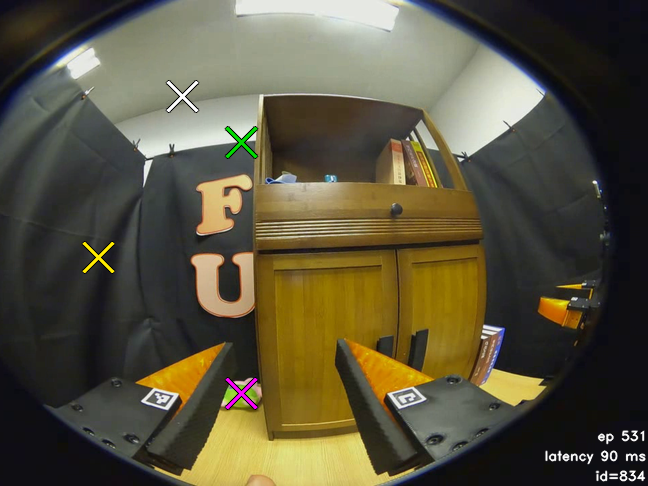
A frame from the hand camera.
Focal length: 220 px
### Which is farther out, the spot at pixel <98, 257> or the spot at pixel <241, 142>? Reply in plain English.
For the spot at pixel <98, 257> versus the spot at pixel <241, 142>, the deeper object is the spot at pixel <241, 142>.

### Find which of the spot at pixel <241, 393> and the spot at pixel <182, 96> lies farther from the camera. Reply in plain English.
Checking the spot at pixel <241, 393> against the spot at pixel <182, 96>, the farther from the camera turns out to be the spot at pixel <182, 96>.

